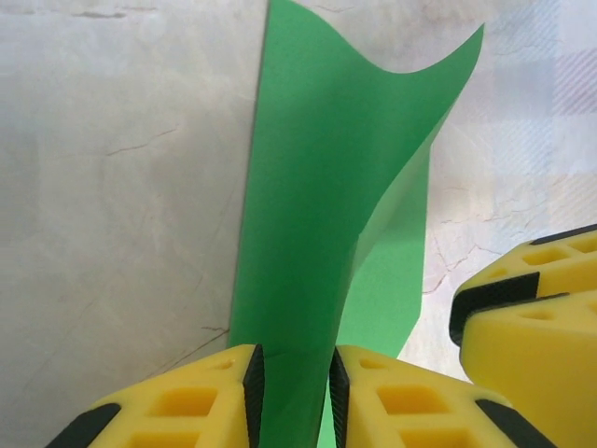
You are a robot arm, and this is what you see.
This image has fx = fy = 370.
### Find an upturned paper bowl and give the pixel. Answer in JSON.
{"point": null}

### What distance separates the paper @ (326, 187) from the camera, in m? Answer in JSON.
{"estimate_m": 0.121}

